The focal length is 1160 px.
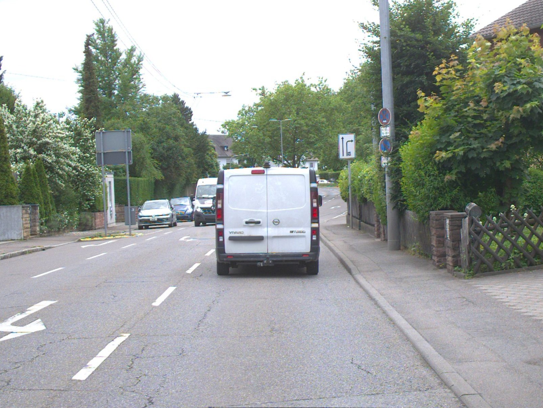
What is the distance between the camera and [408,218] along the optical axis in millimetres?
26145

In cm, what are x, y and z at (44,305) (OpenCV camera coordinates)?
(-306, 136, 1576)

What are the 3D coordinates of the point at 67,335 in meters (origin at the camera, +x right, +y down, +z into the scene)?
(-2.19, 1.40, 12.50)

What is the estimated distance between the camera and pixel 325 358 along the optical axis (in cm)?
1059

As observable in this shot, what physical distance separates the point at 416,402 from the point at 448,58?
60.4ft

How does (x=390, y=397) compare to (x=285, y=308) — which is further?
(x=285, y=308)

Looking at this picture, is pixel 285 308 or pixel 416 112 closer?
pixel 285 308

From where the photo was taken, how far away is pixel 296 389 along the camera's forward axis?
901 centimetres

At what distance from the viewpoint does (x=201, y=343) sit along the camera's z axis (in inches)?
462

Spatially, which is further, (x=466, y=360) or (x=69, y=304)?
(x=69, y=304)

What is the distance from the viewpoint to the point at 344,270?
72.5ft

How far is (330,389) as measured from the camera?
899 cm

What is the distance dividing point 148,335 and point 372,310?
3.63 m

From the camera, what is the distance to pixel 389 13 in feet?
85.4

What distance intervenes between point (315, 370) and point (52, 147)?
40.4m

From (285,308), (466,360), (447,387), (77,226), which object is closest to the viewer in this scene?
(447,387)

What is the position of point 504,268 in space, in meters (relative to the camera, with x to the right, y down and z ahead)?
(3.51, 0.97, 17.47)

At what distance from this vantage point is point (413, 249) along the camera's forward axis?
25.9m

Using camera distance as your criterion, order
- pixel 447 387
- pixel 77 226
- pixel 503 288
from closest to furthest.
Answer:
pixel 447 387
pixel 503 288
pixel 77 226

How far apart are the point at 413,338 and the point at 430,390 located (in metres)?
3.07

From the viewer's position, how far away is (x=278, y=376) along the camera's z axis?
31.6 ft

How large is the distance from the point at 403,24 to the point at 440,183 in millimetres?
6571

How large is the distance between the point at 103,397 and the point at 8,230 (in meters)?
34.5
